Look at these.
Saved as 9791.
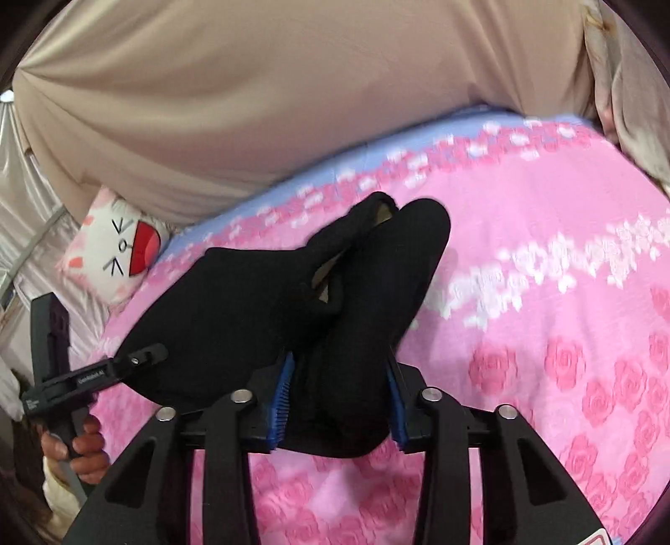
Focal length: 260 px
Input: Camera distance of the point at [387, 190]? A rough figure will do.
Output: 14 inches
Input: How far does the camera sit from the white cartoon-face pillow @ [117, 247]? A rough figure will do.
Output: 24 inches
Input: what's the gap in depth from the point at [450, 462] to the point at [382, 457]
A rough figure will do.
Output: 4 inches
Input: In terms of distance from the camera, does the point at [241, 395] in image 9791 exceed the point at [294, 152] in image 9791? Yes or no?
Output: No
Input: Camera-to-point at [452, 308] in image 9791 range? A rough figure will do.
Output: 8 inches
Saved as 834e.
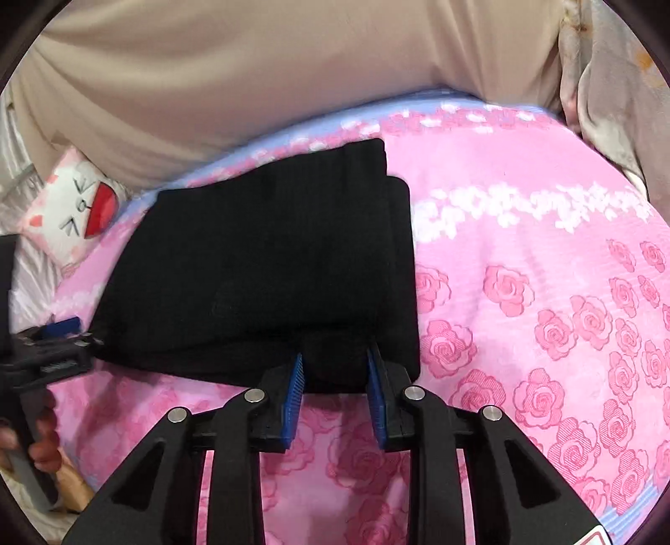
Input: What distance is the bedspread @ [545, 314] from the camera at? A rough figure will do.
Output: 5 inches
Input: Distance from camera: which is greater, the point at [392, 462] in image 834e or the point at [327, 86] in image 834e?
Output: The point at [327, 86] in image 834e
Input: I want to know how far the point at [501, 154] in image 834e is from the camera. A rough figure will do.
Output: 9 inches
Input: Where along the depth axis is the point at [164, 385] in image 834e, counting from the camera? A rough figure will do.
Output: 6 inches
